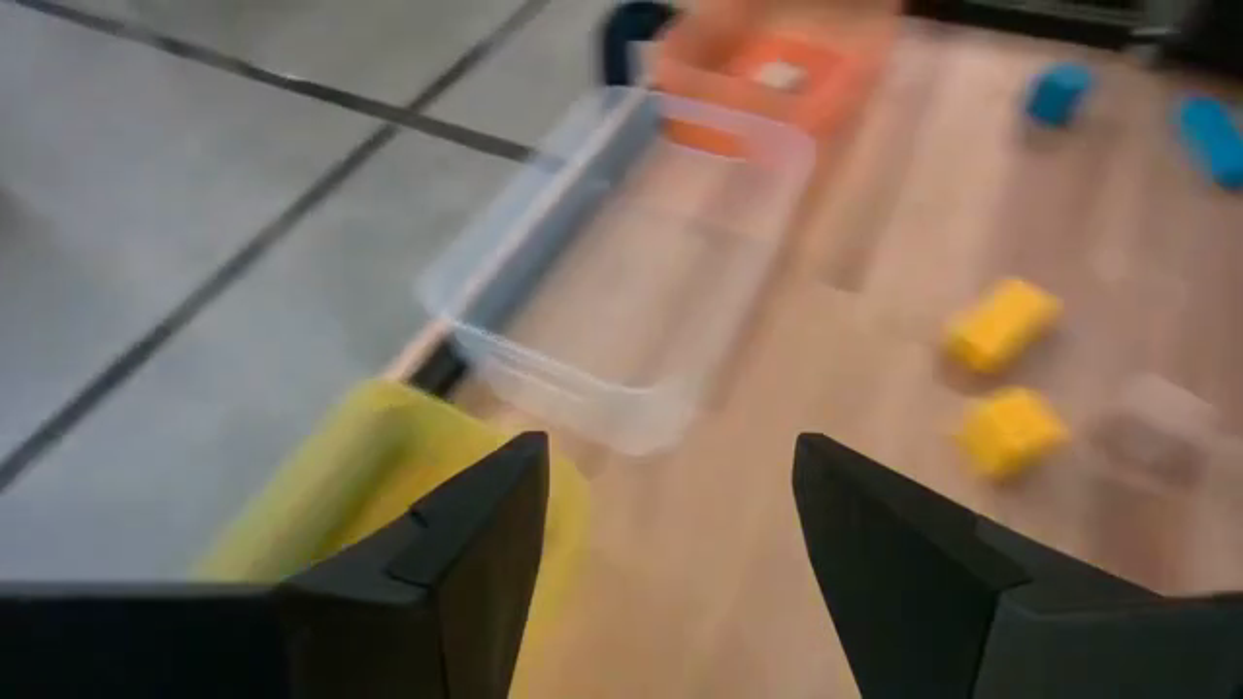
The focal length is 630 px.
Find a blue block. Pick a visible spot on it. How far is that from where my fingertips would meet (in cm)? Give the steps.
Where the fingertips would meet: at (684, 465), depth ≈ 11.0 cm
Blue block: at (1063, 84), depth ≈ 43.8 cm
Forward = object depth - fingertip depth = 43.8 - 11.0 = 32.8 cm
Right of the fingertips ≈ 29.8 cm
Down from the fingertips ≈ -21.0 cm
Distance = √(forward² + right² + down²) = √(32.8² + 29.8² + (-21.0)²) = 49.0 cm
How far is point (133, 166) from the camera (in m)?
2.016
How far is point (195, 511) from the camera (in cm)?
128.8
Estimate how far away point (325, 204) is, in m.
1.837
